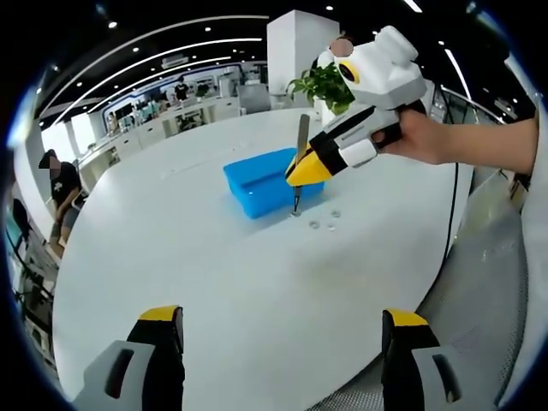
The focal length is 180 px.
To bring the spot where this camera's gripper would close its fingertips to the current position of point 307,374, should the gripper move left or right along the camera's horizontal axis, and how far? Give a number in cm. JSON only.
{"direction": "right", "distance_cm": 2.1}

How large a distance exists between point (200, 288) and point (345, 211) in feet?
0.857

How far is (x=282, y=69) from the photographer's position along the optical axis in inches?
90.91

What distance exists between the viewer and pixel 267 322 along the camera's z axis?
180 millimetres

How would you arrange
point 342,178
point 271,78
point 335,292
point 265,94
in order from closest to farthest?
1. point 335,292
2. point 342,178
3. point 265,94
4. point 271,78

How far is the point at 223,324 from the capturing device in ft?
0.578

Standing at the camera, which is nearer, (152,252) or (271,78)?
(152,252)

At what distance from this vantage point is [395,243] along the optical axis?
0.250 m

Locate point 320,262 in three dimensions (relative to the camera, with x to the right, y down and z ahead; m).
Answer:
(0.049, 0.055, 0.235)

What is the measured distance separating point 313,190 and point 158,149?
0.777 m

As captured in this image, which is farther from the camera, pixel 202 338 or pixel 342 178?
pixel 342 178

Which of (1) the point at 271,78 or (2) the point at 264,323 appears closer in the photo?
(2) the point at 264,323

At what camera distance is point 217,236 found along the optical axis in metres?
0.272

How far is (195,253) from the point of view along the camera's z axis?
0.817 feet

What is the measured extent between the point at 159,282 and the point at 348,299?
26.2 centimetres

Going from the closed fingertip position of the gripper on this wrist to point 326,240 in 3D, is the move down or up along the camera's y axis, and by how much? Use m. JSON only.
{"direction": "up", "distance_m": 0.031}

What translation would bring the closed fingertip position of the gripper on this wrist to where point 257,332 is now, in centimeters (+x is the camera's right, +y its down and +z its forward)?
(-3.3, 6.3, 5.5)

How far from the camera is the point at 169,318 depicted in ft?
0.245

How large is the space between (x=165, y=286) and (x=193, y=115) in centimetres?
479.8

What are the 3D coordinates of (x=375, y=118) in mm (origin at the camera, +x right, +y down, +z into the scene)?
(84, -95, 131)

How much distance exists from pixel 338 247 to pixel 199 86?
5.430 metres

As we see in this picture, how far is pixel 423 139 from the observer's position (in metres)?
0.126

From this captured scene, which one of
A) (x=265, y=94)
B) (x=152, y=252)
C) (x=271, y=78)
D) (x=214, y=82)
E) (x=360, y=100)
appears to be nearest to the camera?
(x=360, y=100)

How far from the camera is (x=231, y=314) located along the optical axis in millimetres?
185

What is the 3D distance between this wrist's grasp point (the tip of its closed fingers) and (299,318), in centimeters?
8.4

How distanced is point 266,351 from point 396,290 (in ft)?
0.586

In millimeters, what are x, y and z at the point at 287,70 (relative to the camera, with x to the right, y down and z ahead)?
(55, -2532, 2237)
